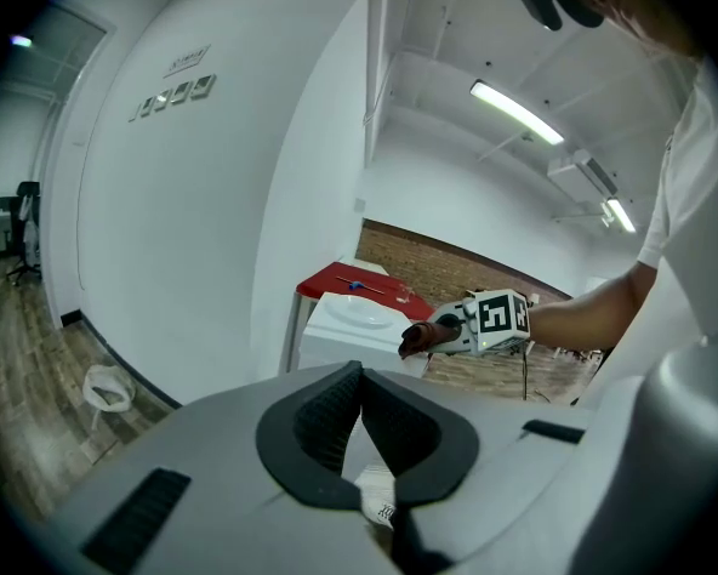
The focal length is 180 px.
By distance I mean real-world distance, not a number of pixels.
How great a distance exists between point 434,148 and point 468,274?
2.242 m

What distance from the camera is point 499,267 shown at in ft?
9.601

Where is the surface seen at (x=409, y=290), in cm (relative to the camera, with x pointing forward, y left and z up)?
(109.7, -30.8, -1.9)

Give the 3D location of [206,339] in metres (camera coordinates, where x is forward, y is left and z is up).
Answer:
(0.496, 0.504, -0.173)

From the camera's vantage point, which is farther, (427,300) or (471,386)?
(427,300)

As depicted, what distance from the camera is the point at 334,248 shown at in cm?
171.8

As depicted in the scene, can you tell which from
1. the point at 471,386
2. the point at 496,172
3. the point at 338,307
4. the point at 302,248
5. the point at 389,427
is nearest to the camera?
the point at 389,427

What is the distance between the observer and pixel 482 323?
0.817 ft

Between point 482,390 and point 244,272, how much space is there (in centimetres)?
229.2

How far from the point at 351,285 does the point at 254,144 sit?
832 mm

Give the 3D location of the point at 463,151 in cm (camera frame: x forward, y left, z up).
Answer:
(237.8, -175.6, 228.5)

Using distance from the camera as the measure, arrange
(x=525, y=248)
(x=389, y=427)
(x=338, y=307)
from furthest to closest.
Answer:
1. (x=525, y=248)
2. (x=338, y=307)
3. (x=389, y=427)

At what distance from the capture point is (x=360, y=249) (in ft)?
9.808

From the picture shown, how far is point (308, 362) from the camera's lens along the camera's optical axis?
1.157 feet

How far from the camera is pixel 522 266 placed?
2.808 metres

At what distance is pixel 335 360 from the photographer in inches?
13.95

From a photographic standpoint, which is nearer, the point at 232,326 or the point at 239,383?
the point at 232,326

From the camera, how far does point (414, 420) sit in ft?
0.218

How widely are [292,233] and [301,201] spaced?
0.122 metres

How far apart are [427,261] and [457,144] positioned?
209.1 centimetres

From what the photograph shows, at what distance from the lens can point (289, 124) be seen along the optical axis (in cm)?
34.8

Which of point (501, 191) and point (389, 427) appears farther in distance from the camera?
point (501, 191)

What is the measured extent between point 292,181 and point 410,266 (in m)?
2.752
